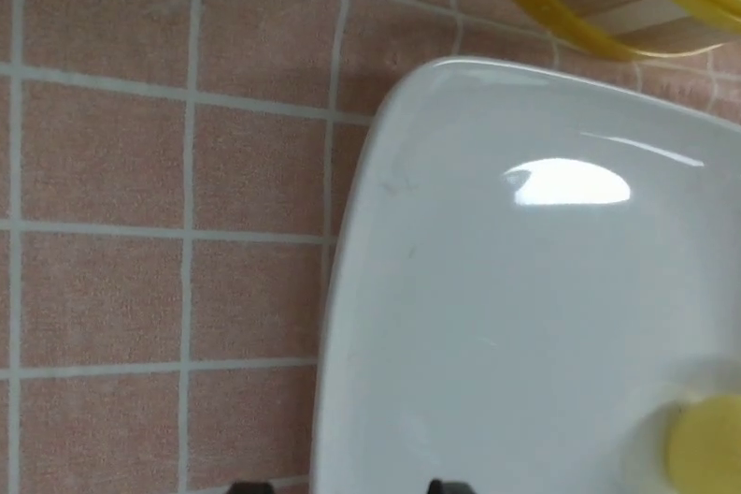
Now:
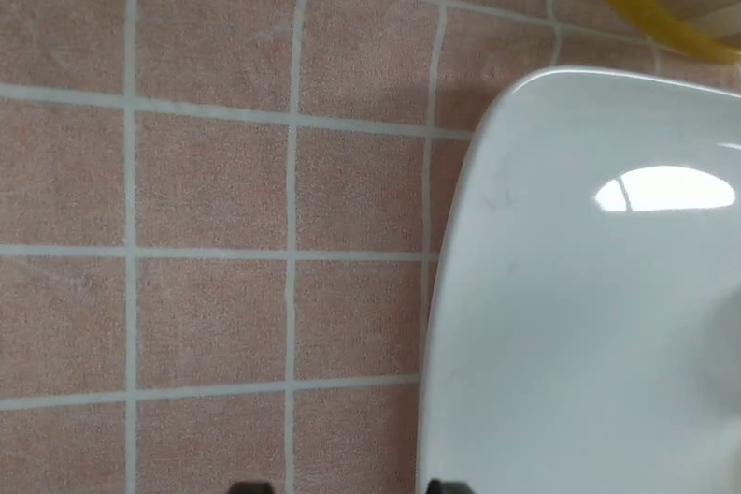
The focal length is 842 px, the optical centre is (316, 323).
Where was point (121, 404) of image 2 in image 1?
[3, 383]
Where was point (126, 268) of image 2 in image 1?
[10, 242]
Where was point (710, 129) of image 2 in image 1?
[605, 124]
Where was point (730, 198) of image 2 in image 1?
[626, 194]
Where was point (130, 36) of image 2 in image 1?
[19, 1]
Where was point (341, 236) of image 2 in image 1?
[239, 216]
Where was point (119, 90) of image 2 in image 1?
[5, 57]
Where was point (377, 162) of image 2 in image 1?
[277, 143]
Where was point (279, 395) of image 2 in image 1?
[174, 375]
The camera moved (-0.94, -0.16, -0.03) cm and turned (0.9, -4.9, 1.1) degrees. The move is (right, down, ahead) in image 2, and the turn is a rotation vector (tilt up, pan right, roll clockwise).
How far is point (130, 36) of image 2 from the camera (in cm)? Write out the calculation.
Same point in image 1: (19, 1)
Lens distortion: small
With the camera's turn undone = (19, 1) rotated by (-0.9, 4.9, -1.1) degrees = (93, 29)
Disparity in x = 93 − 130 = -37 px
Pixels from centre = 93 − 316 = -223 px
Depth = (focal length × move right − pixels from centre × move ahead) ÷ disparity = (842 × (-0.94) − (-223) × (-0.03)) ÷ (-37) = (-791.48 − 6.69) ÷ (-37) = -798.17 ÷ (-37) = 21.6 cm
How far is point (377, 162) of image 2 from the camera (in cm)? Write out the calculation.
Same point in image 1: (277, 143)
Lens distortion: small
With the camera's turn undone = (277, 143) rotated by (-0.9, 4.9, -1.1) degrees = (346, 157)
Disparity in x = 346 − 377 = -31 px
Pixels from centre = 346 − 316 = 30 px
Depth = (focal length × move right − pixels from centre × move ahead) ÷ disparity = (842 × (-0.94) − 30 × (-0.03)) ÷ (-31) = (-791.48 − (-0.9)) ÷ (-31) = -790.58 ÷ (-31) = 25.5 cm
